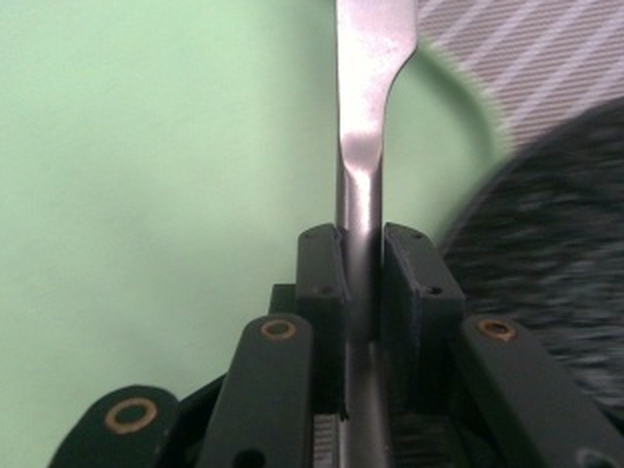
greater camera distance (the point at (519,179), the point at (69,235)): point at (69,235)
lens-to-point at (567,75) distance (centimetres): 15
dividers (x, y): no dividers in view
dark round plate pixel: (617,275)
